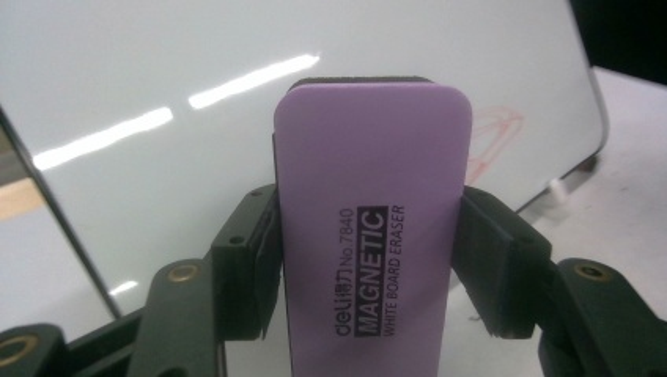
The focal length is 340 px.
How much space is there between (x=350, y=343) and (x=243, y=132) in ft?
0.396

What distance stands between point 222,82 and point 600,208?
0.314 m

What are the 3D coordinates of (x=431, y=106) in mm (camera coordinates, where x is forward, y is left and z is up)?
(81, -24, 20)

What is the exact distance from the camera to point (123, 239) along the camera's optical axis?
0.493 ft

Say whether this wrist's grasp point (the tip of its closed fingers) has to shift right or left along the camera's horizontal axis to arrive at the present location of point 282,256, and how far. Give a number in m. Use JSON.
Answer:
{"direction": "left", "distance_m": 0.024}

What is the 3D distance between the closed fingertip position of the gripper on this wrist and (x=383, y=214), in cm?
2.8

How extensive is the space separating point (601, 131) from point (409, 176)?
320 mm

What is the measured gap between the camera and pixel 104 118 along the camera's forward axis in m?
0.153

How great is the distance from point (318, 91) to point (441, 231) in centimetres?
4.6

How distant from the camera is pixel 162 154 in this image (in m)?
0.161

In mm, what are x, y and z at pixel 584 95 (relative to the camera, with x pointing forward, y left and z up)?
(297, -222, 82)

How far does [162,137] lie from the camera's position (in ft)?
0.530

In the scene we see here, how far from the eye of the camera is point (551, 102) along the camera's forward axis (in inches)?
10.90

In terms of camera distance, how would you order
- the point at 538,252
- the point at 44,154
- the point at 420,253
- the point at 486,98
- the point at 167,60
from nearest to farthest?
the point at 538,252
the point at 420,253
the point at 44,154
the point at 167,60
the point at 486,98

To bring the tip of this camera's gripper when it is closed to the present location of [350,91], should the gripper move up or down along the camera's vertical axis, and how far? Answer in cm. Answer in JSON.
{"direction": "up", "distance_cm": 2.9}

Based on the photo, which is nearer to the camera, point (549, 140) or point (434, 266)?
point (434, 266)

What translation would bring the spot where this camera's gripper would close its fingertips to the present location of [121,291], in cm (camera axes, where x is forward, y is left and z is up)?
(3.6, 10.3, -3.9)

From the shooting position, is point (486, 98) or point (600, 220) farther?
point (600, 220)

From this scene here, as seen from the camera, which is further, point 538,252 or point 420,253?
point 420,253

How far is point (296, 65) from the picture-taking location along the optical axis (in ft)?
0.627

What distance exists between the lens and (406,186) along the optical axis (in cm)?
8.3

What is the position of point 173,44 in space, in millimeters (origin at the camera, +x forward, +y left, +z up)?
(167, 78, 71)

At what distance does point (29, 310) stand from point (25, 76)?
18.9 cm

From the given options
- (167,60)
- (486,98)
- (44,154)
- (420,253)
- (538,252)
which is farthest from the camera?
(486,98)

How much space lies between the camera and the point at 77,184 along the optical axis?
0.479 feet

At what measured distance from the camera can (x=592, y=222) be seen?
10.88 inches

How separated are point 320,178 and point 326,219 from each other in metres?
0.010
